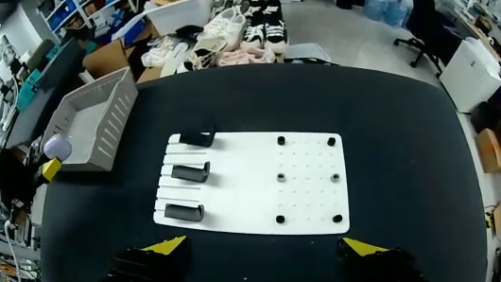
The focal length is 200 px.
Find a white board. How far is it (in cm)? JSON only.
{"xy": [243, 196], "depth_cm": 28.5}
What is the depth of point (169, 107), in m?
0.374
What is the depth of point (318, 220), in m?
0.266
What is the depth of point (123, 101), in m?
0.350
